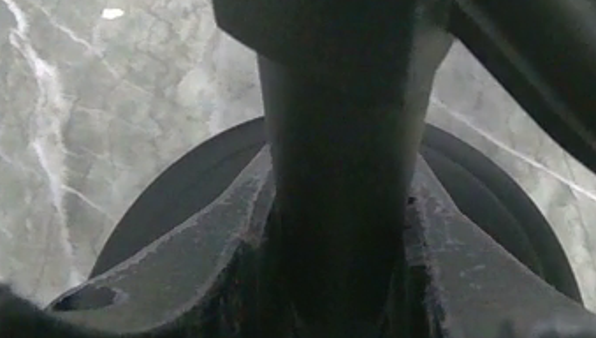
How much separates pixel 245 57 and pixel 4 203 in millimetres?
71

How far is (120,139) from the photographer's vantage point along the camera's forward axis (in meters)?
0.200

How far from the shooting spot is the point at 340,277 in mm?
113

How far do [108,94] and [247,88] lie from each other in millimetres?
36

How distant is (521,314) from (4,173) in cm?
15.1

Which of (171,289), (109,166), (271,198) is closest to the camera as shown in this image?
(171,289)

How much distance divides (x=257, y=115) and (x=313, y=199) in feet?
0.370

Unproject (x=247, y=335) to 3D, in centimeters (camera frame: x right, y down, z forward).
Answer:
(-0.6, 2.1, 10.0)

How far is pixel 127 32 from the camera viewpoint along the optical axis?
213 millimetres

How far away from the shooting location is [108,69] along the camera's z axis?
0.208 meters

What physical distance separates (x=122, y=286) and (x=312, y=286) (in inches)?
1.46

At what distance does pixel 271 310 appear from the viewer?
0.382ft

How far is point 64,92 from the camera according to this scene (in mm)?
204

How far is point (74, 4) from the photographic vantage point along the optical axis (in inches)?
8.48

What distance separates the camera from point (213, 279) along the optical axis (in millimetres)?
88

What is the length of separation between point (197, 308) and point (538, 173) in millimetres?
153

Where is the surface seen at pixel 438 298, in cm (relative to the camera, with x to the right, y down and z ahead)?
(1.5, 1.3, 8.1)

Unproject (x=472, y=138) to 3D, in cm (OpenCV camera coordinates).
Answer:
(4.9, -0.9, 21.2)

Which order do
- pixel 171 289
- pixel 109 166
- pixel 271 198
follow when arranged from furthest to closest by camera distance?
pixel 109 166
pixel 271 198
pixel 171 289

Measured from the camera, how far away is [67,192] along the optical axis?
193mm

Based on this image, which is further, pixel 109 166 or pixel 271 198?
pixel 109 166

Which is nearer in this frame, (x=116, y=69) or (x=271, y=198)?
(x=271, y=198)
